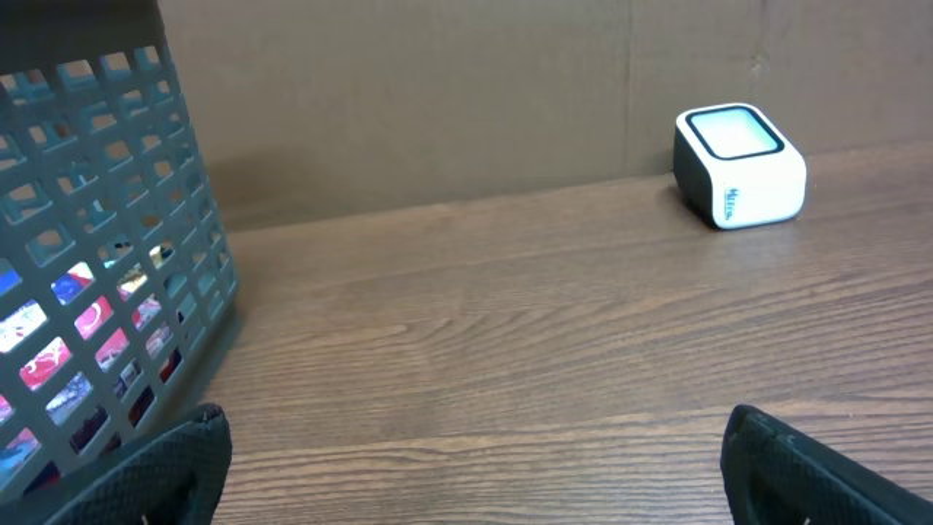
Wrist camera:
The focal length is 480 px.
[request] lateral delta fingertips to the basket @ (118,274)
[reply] left 20.5 centimeters
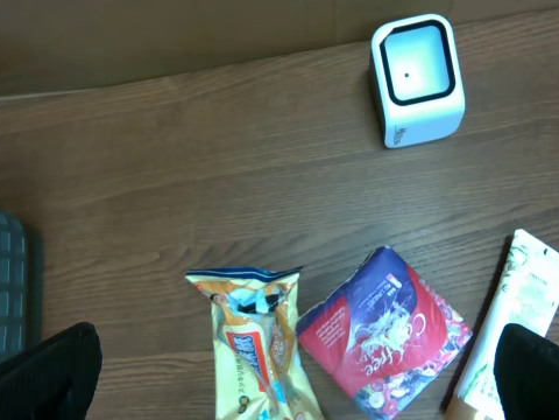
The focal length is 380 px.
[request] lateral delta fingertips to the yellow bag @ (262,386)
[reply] left 3.0 centimeters
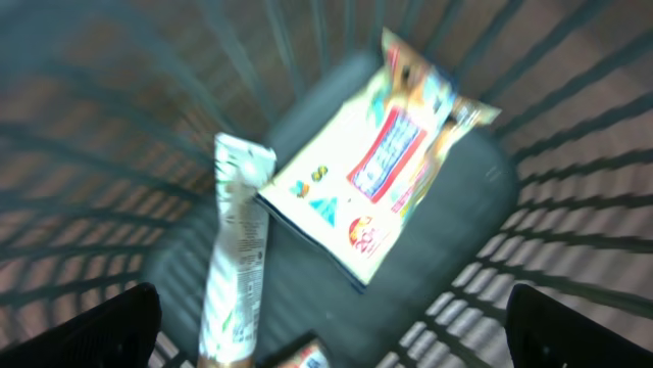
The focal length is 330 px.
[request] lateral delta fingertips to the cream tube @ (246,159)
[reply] left 7.2 centimeters
